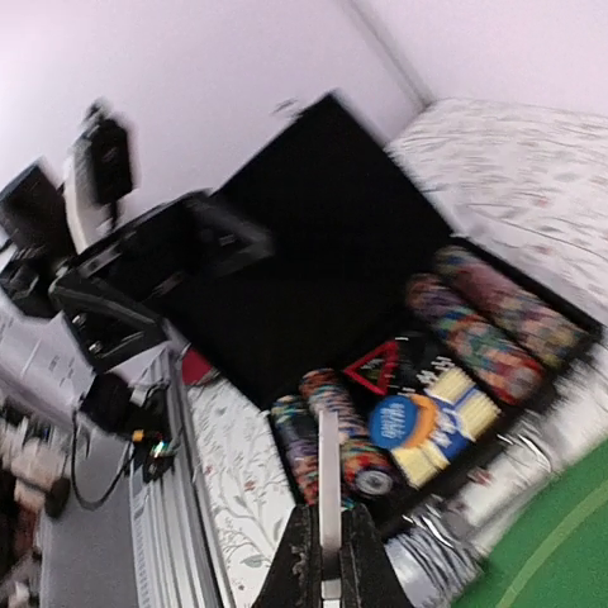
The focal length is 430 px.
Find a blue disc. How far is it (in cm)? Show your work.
Position in the image: (393, 421)
Endpoints: (373, 441), (412, 402)
Apparent size = sqrt((412 - 373)^2 + (441 - 402)^2) = 55 px
Real size: about 4.8 cm
Depth = focal length * real size / apparent size = 430 * 4.8 / 55 = 37.5 cm
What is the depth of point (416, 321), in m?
0.439
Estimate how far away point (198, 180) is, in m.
0.724
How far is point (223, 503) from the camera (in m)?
0.467
